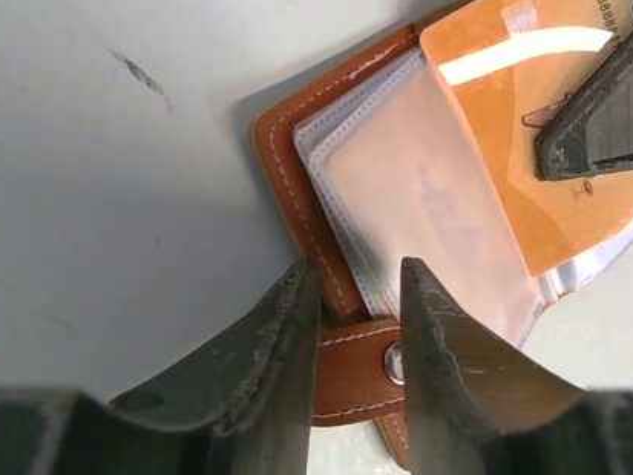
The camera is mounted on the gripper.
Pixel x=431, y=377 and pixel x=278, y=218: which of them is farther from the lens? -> Pixel x=278, y=218.
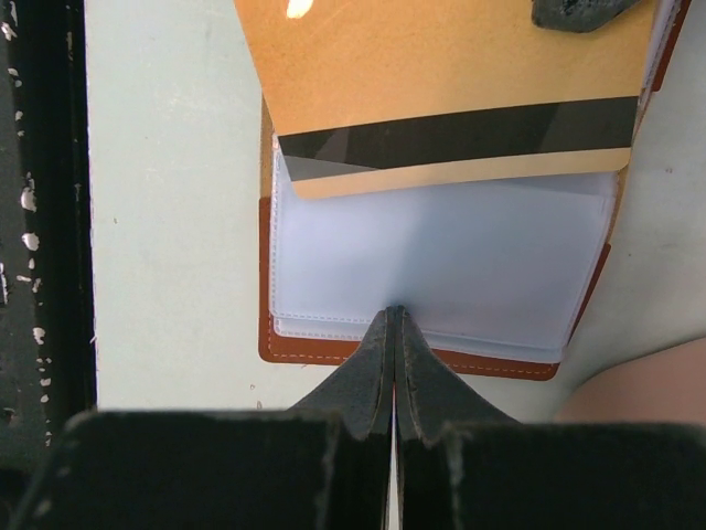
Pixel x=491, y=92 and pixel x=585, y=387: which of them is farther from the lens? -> Pixel x=585, y=387.
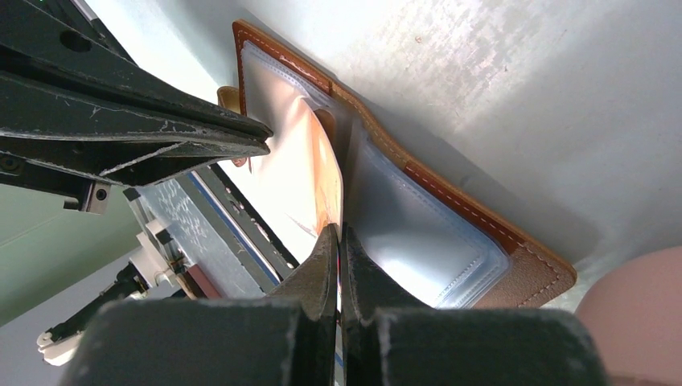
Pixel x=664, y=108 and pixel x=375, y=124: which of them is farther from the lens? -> Pixel x=375, y=124.
